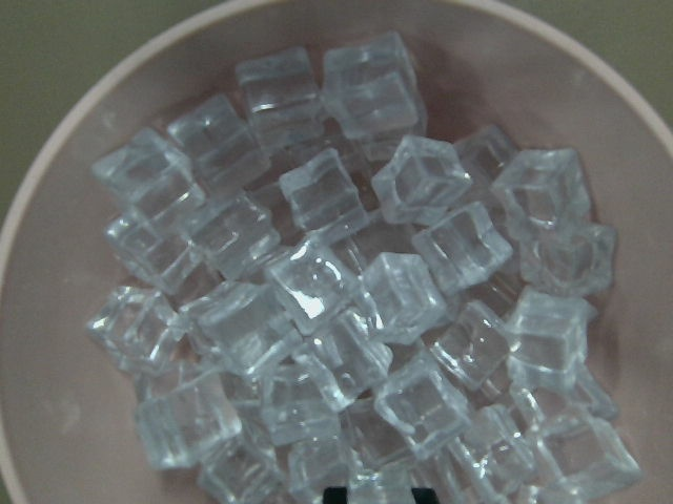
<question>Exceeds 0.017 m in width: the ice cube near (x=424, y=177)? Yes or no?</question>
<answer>yes</answer>
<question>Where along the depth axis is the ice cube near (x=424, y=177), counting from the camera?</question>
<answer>0.161 m</answer>
